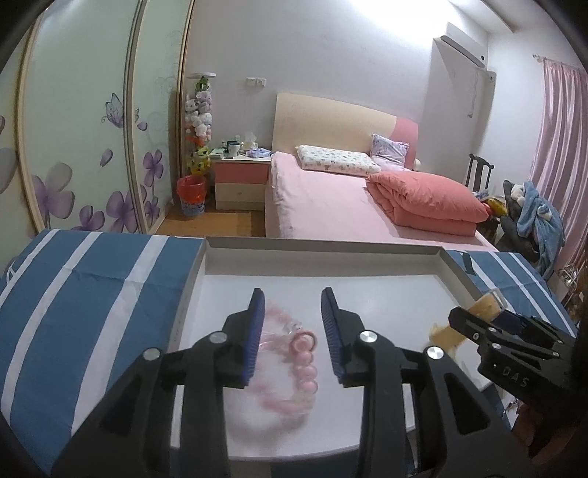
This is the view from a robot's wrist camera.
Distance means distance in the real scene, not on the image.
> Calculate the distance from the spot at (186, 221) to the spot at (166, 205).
0.27 m
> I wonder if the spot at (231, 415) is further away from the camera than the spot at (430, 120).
Nope
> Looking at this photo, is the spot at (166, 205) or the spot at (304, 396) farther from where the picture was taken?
The spot at (166, 205)
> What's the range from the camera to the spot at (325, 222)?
1.02 m
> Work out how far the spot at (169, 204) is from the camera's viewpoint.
1.77 m
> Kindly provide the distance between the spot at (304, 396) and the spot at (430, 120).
2.74 m
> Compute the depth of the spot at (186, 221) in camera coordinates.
1.69 m
